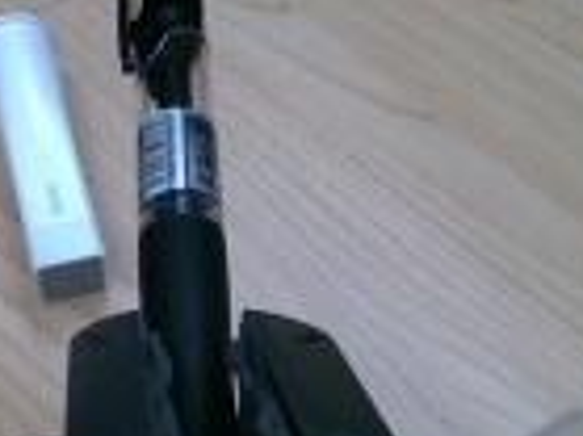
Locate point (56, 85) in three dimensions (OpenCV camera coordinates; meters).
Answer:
(-0.069, -0.039, 0.264)

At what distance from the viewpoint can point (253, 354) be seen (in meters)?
0.099

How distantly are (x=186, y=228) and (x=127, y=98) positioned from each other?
18.7cm

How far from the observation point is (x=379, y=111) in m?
0.298

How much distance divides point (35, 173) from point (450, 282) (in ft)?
0.385

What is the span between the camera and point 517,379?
0.246 m

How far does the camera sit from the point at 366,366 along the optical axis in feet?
0.796

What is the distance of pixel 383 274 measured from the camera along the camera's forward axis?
26.1 centimetres

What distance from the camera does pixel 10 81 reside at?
0.259m

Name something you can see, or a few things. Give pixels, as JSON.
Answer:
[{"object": "black pen", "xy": [174, 178]}]

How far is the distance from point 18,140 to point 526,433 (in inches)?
6.05

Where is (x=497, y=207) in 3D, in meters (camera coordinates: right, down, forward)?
(0.057, -0.002, 0.280)

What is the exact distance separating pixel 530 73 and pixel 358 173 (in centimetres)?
7.1

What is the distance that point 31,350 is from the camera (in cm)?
23.3

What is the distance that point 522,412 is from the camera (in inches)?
9.48
